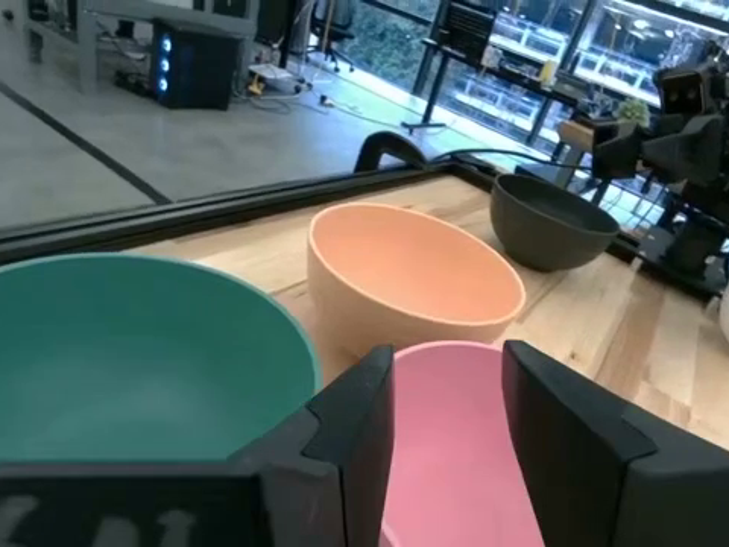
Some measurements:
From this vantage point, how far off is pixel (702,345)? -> 50.6 centimeters
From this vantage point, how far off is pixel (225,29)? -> 363.4 centimeters
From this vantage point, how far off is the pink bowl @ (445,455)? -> 26.1 centimeters
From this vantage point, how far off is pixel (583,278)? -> 57.3 centimeters
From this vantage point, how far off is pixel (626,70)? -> 401.7 centimeters
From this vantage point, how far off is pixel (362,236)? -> 37.8 centimeters
